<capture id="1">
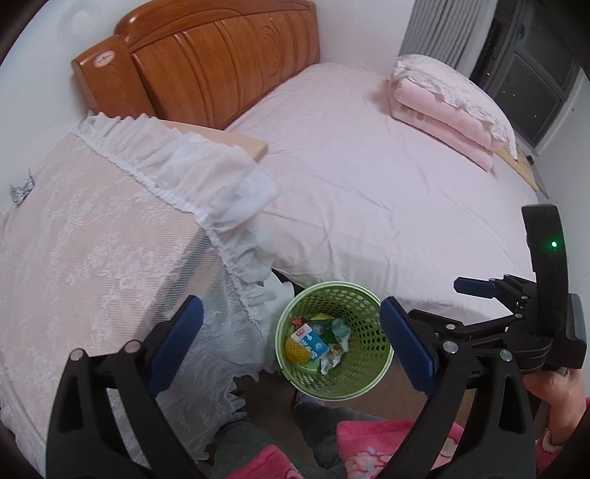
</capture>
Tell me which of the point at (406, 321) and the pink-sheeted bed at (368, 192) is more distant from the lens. The pink-sheeted bed at (368, 192).
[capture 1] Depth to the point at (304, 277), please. 22.9 inches.
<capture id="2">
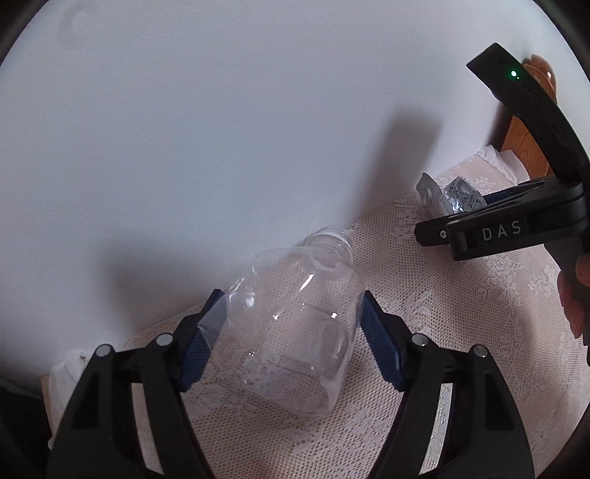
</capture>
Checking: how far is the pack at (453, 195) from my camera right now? 6.1 inches.
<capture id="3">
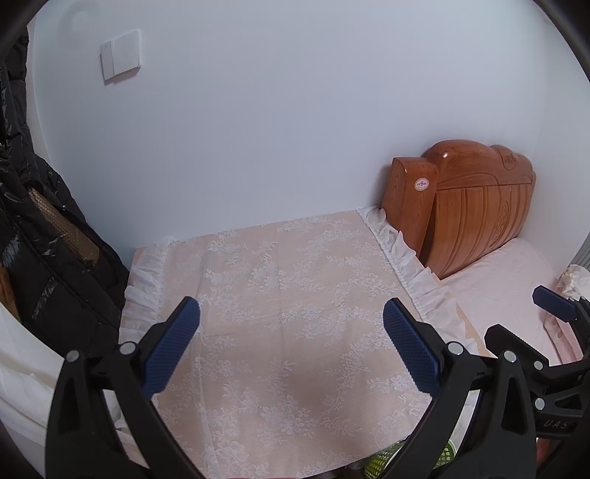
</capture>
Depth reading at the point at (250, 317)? 16.4 inches.
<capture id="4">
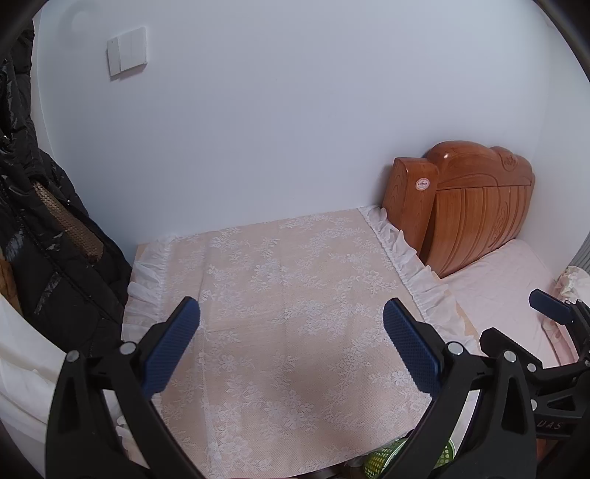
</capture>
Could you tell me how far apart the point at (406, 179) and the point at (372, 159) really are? 4.4 inches.
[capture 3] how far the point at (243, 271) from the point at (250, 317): 4.8 inches.
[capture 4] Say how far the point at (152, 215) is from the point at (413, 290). 26.1 inches.
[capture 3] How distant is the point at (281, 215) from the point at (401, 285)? 14.2 inches.
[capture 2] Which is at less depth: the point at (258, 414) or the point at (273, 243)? The point at (258, 414).
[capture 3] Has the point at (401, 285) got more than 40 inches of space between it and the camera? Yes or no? No.
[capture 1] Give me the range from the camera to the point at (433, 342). 2.7 inches.
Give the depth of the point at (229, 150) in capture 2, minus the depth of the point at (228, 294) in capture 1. -7.9 inches.
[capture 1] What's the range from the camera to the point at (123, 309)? 6.5 inches.
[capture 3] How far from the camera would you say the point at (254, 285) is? 18.7 inches.
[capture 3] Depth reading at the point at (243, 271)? 19.8 inches.
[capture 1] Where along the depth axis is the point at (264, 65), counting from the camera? 30.1 inches.
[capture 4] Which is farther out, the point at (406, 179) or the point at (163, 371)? The point at (406, 179).
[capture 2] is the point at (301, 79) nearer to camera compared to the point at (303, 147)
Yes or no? Yes.
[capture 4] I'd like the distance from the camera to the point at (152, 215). 20.2 inches.
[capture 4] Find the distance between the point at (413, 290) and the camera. 17.8 inches.
